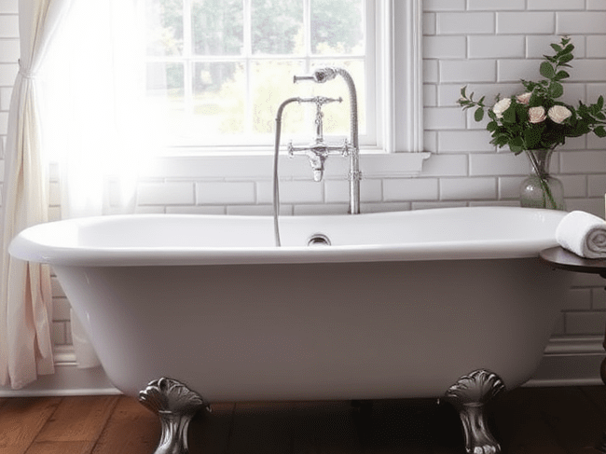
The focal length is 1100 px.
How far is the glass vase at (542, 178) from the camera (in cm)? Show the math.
Edges: (542, 148), (542, 208)
Actual size ≈ 21.8 cm
Size in the image = 208 − 148 = 60 px
Depth = focal length × actual size ÷ size in the image = 1100 × 21.8 ÷ 60 = 399.7 cm
